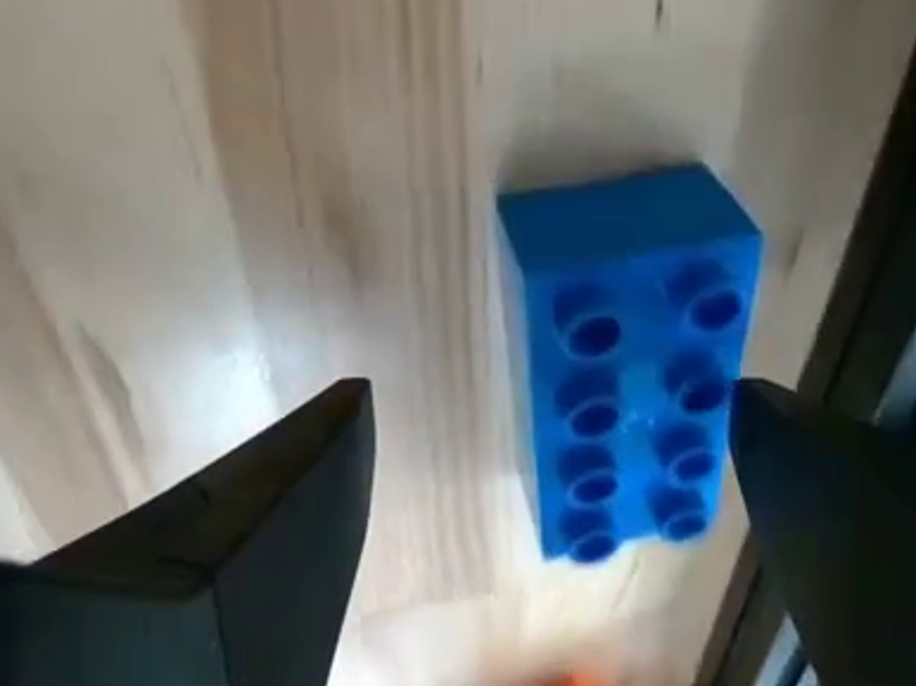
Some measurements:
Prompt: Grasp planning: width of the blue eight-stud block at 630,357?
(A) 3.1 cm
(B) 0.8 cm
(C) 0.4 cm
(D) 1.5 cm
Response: (A) 3.1 cm

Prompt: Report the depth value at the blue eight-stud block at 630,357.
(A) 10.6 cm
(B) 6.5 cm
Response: (A) 10.6 cm

